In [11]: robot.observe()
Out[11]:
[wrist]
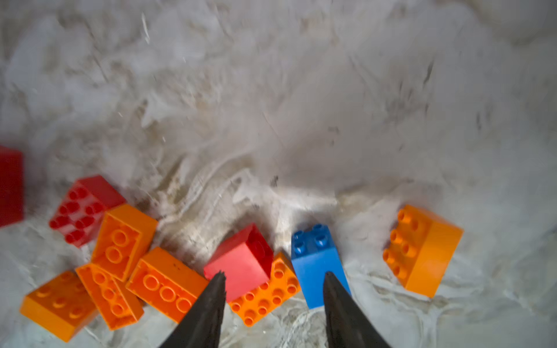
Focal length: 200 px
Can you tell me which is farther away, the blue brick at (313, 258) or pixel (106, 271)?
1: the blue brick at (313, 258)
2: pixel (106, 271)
2
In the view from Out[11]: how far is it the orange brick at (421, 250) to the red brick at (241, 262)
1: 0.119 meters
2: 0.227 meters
1
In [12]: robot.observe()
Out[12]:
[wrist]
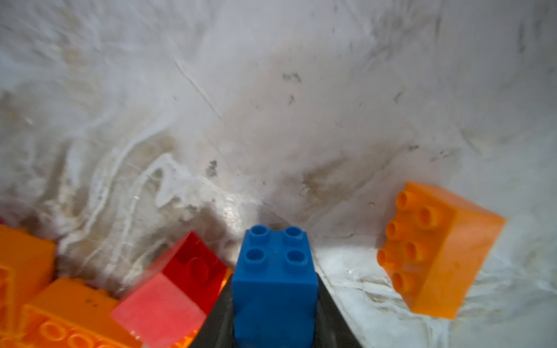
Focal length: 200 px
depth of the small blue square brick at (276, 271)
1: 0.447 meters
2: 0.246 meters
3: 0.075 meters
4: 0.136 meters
3
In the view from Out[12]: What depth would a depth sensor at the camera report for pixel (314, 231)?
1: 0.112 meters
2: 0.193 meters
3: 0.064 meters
1
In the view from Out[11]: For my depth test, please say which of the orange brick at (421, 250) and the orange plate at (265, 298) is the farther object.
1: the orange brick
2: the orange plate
2
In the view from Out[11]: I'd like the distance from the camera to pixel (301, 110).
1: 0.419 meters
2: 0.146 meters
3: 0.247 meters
2
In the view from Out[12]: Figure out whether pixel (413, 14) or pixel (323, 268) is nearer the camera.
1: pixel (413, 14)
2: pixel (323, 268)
1
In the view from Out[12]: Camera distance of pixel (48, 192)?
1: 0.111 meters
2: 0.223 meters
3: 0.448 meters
1
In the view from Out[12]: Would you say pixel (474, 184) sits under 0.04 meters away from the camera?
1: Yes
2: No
2
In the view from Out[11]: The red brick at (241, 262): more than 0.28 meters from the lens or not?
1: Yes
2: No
2
